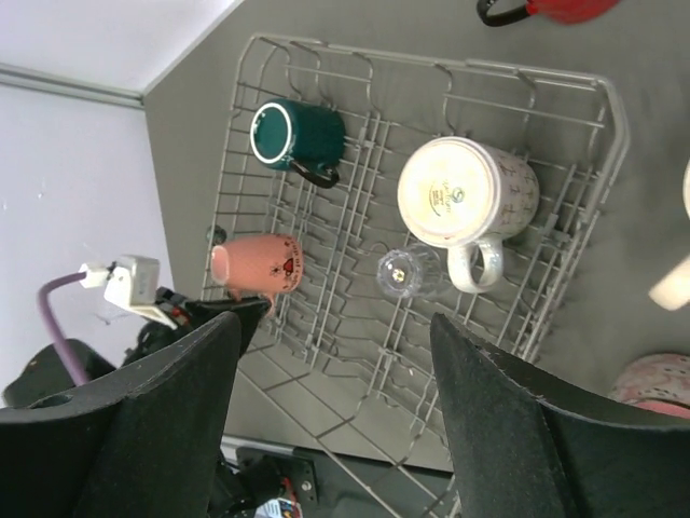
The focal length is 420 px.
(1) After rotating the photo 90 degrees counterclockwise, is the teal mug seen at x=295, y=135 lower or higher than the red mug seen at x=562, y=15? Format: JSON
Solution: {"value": "lower"}
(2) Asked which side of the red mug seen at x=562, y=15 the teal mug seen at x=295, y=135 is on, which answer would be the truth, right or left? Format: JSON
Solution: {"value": "left"}
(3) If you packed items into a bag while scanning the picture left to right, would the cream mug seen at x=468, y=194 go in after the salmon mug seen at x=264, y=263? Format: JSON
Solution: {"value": "yes"}
